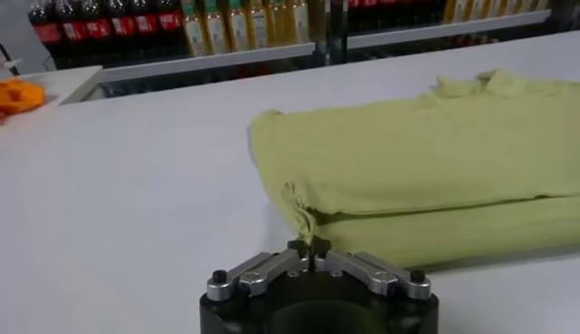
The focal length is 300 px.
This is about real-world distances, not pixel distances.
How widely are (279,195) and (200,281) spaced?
0.106 metres

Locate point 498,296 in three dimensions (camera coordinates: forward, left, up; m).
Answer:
(0.203, -0.144, -0.085)

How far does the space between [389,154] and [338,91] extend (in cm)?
20.7

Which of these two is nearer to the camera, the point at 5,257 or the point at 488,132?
the point at 5,257

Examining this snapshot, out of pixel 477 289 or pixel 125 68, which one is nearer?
pixel 477 289

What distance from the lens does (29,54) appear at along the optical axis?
3.087 feet

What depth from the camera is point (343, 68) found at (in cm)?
59.3

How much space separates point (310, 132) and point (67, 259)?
0.938ft

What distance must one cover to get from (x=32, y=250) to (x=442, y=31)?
1337 mm

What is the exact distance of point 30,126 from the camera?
48.2 cm

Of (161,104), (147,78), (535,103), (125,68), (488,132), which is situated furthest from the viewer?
(147,78)

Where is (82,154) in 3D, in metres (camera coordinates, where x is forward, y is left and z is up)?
(0.398, 0.279, 0.023)

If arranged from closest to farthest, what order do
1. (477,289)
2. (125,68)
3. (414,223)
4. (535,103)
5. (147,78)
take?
(477,289) < (414,223) < (535,103) < (125,68) < (147,78)

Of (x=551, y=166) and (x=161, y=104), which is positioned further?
(x=161, y=104)

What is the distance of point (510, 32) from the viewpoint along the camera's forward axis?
1.353 meters

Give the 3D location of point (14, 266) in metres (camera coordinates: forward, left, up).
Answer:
(0.253, 0.235, -0.081)

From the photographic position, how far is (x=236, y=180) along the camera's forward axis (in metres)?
0.328

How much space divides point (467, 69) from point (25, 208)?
691 millimetres

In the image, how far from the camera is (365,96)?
1.573 ft

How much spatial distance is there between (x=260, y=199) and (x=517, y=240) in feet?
0.717

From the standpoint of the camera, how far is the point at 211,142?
39.8cm

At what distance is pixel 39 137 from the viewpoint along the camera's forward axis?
44.9cm

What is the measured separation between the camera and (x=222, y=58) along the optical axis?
3.337 ft
